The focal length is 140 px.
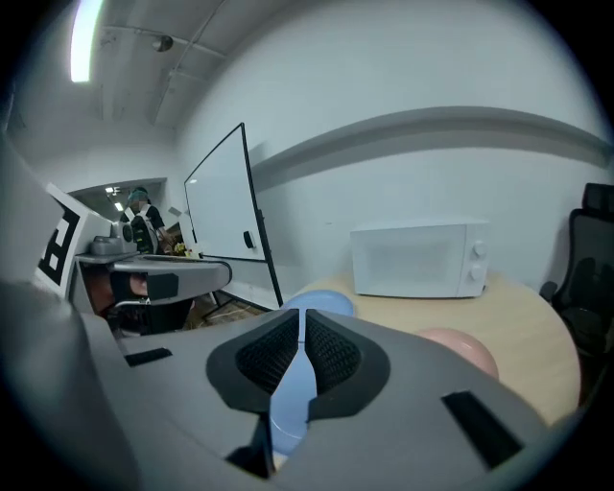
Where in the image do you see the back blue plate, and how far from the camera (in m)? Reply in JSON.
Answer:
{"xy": [318, 301], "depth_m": 0.517}

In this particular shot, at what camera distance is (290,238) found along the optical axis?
113.1cm

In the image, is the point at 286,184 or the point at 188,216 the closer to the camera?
the point at 286,184

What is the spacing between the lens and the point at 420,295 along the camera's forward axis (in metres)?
0.387

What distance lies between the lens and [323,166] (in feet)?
2.793

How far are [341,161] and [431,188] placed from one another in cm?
52.4

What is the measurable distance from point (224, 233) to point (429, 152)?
1.435 metres

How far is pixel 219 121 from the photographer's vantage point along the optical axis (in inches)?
40.04

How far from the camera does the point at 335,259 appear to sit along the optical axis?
0.973 metres

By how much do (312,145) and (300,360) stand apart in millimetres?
982

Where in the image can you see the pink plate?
[461, 350]

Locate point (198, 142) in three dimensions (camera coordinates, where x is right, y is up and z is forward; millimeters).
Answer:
(-1290, 1178, 1289)

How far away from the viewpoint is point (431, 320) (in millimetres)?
304

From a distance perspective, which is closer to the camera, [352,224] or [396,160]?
[396,160]

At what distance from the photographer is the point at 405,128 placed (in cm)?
56.1

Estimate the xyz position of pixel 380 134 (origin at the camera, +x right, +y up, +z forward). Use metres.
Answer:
(0.407, 0.583, 0.638)

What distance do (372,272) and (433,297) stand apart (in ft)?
0.790

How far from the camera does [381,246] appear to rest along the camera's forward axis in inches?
16.58

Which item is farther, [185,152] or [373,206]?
[185,152]
